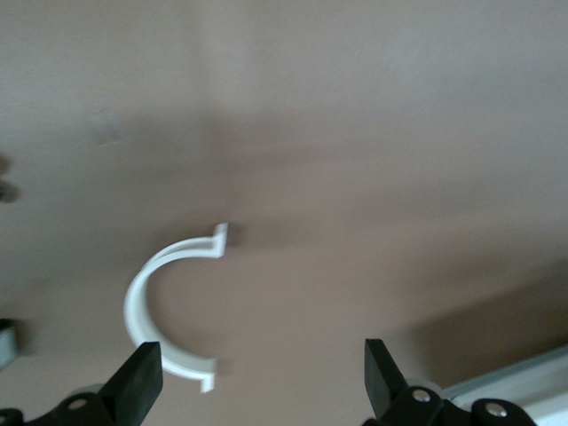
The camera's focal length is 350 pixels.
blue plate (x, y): blue plate not visible
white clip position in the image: 137,307
